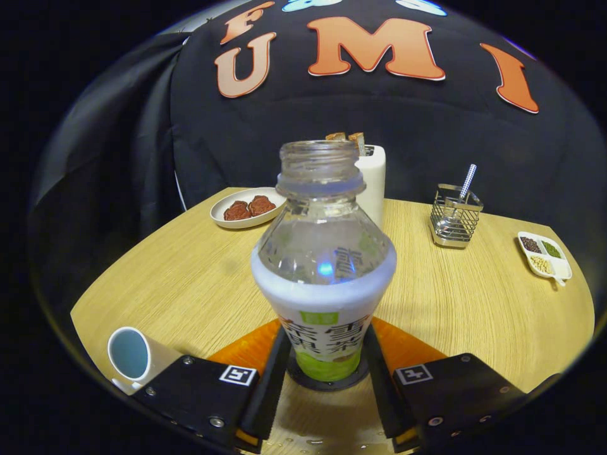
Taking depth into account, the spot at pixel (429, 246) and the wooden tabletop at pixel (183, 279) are 0.402 m apart.
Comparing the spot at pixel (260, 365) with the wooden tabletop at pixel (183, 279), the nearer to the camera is the spot at pixel (260, 365).
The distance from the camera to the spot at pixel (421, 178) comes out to 0.425 m.
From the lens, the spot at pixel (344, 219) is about 0.074 m away.
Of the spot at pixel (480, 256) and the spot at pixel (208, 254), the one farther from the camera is the spot at pixel (208, 254).
